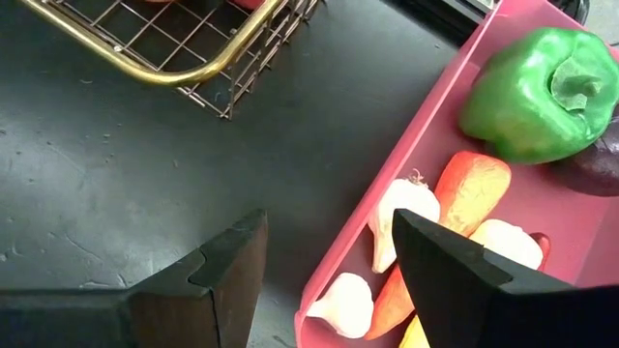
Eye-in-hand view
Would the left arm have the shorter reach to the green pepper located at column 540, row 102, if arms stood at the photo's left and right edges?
no
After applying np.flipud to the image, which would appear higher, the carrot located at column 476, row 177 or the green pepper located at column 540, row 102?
the carrot
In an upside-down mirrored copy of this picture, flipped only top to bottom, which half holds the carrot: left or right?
right
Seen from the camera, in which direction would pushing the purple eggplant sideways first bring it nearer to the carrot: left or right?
left
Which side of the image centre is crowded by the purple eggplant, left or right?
right
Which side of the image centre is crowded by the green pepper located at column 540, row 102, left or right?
right
